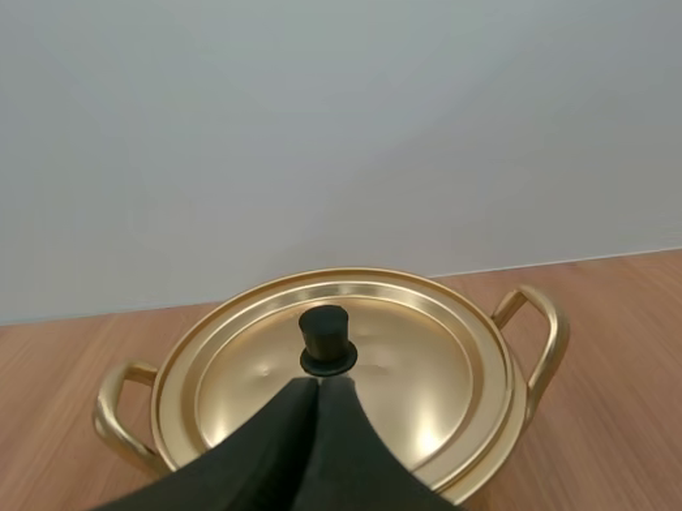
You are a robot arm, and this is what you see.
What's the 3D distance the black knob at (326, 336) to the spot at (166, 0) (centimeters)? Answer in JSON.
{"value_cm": 25.5}
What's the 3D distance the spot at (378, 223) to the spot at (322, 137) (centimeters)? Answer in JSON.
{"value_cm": 8.4}
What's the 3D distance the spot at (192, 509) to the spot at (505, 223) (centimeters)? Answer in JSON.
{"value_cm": 39.8}
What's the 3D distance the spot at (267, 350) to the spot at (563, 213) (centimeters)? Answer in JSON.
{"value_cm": 28.7}
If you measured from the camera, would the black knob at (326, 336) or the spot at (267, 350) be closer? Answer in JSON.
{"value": "black knob at (326, 336)"}
